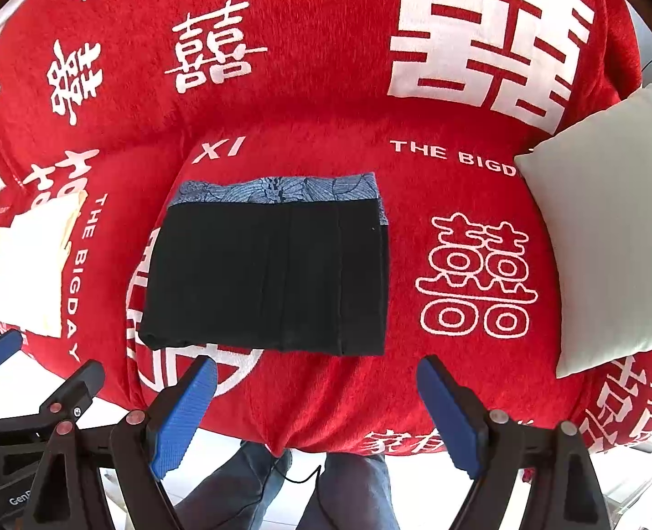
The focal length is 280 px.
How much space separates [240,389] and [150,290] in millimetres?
163

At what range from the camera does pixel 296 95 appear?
0.38m

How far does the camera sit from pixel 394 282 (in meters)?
0.33

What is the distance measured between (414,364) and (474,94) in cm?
41.0

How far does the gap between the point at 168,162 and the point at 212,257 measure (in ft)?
1.06

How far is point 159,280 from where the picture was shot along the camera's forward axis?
28.4 centimetres

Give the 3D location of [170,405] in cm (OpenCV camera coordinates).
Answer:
(-5.5, 4.9, 7.9)

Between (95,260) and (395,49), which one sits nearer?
(395,49)

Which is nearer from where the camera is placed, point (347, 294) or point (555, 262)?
point (347, 294)

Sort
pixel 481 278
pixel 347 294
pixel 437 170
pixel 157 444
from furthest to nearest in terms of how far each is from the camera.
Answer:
pixel 437 170 > pixel 481 278 > pixel 347 294 > pixel 157 444

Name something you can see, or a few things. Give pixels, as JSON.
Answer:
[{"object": "white pillow", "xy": [610, 228]}]

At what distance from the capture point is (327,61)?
323 millimetres

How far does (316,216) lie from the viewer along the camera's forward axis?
29.1cm

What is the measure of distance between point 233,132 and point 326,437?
1.688 feet

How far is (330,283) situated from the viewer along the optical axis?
0.27m

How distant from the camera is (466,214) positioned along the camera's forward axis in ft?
1.18

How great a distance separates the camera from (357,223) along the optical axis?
0.28 metres

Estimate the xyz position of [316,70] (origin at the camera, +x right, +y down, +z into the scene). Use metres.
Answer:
(-0.012, -0.284, 0.339)
